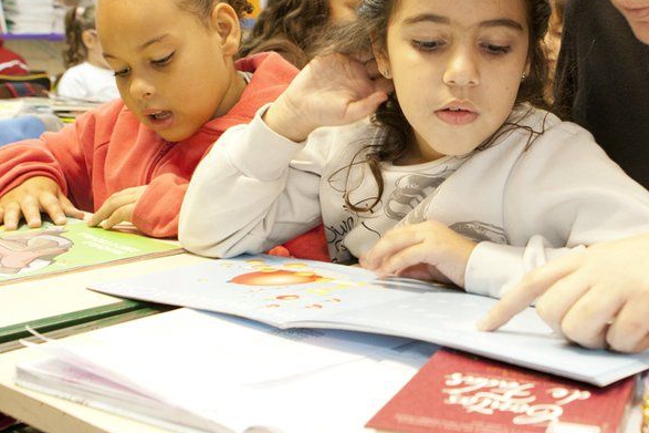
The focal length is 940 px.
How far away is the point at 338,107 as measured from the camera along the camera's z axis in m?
1.13

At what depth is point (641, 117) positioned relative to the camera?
1110 millimetres

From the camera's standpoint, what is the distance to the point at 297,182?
125 centimetres

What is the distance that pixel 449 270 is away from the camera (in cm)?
97

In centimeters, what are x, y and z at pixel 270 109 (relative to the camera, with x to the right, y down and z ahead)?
(-6, -13, 116)

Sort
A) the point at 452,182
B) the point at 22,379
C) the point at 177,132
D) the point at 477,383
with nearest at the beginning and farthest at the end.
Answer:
the point at 477,383 < the point at 22,379 < the point at 452,182 < the point at 177,132

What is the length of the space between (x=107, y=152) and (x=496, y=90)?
821 mm

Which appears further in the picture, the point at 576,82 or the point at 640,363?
the point at 576,82

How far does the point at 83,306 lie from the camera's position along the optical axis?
0.96m

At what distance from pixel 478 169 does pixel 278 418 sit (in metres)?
0.54

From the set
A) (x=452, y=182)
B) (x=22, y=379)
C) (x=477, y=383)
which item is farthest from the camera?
(x=452, y=182)

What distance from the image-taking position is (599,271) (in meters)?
0.67

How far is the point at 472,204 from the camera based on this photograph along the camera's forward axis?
42.9 inches

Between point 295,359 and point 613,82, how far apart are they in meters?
0.63

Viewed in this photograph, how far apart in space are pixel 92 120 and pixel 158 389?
113cm

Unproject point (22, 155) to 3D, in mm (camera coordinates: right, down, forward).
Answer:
(-472, -100, 1574)

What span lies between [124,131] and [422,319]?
0.99 meters

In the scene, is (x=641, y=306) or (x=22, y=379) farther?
(x=22, y=379)

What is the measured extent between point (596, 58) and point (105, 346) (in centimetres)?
74

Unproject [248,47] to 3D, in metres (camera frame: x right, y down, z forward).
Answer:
(-0.20, -0.45, 2.52)

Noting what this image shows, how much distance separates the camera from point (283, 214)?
1248 mm

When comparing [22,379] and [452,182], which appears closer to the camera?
[22,379]

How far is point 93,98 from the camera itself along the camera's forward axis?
3428 millimetres
